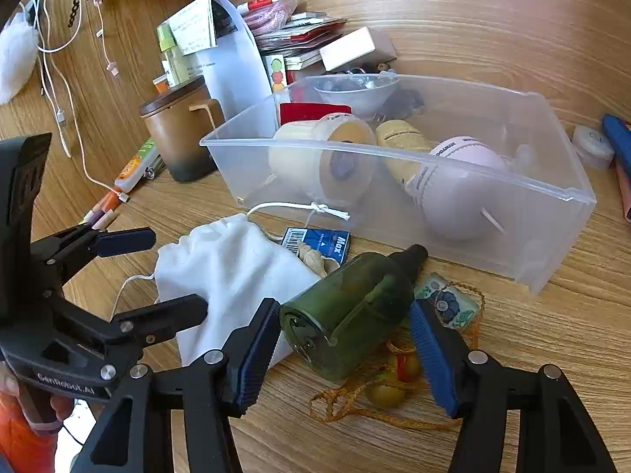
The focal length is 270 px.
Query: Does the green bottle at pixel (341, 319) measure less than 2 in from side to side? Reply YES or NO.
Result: YES
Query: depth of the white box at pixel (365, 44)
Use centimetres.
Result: About 24.6 cm.
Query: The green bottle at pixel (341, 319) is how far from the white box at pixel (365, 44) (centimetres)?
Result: ~29.3 cm
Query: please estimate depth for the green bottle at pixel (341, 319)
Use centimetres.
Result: Around 9.5 cm.
